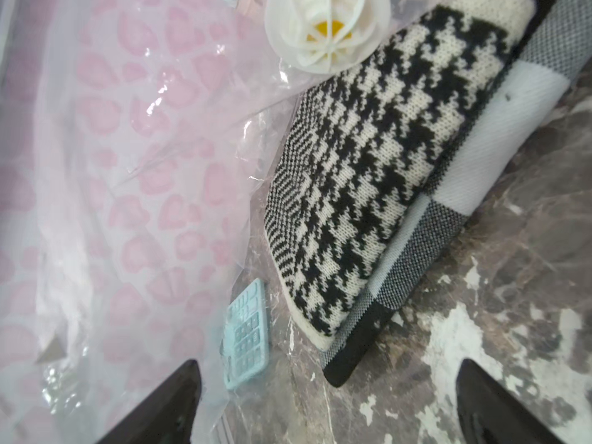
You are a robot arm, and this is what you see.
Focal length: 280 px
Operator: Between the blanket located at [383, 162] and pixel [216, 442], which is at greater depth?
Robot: For the blanket located at [383, 162] versus pixel [216, 442], the deeper object is pixel [216, 442].
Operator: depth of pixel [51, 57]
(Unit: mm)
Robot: Seen from the camera, pixel [51, 57] lies at a depth of 482 millimetres.
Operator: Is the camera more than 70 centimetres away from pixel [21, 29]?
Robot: No
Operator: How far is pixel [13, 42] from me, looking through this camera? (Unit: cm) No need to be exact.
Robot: The camera sees pixel [13, 42] at a depth of 45 centimetres.
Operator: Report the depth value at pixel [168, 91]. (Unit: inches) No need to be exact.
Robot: Relative to the camera, pixel [168, 91] sits at a depth of 22 inches.
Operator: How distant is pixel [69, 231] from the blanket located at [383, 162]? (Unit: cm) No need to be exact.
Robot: The distance separating the blanket located at [383, 162] and pixel [69, 231] is roughly 57 centimetres.
